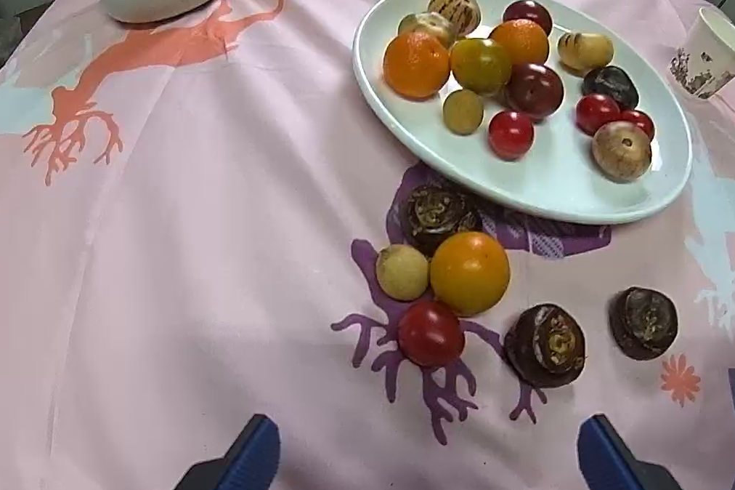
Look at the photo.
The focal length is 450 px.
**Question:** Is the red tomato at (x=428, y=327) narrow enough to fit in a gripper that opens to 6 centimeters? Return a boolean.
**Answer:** true

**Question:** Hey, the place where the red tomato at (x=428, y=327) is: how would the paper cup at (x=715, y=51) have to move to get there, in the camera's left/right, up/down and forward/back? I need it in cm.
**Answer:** left: 26.2, down: 23.9, back: 9.2

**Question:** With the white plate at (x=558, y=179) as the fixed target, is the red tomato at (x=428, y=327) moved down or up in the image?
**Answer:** up

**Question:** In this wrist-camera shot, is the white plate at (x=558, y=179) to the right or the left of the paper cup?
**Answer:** left

